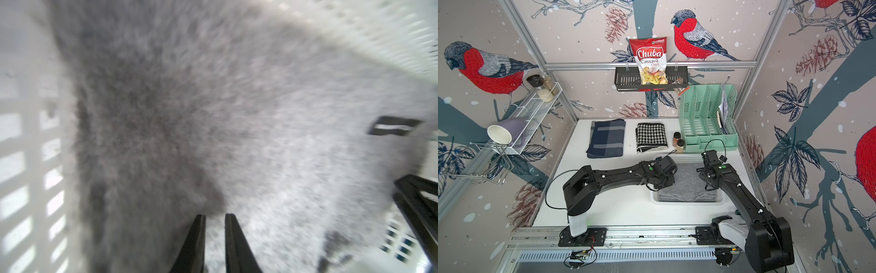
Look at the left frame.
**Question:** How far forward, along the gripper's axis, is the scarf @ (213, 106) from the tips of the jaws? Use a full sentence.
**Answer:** Looking down the gripper's axis, the fingertips are behind the scarf @ (213, 106) by 17 mm.

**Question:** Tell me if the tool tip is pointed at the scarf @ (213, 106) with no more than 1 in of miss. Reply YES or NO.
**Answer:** NO

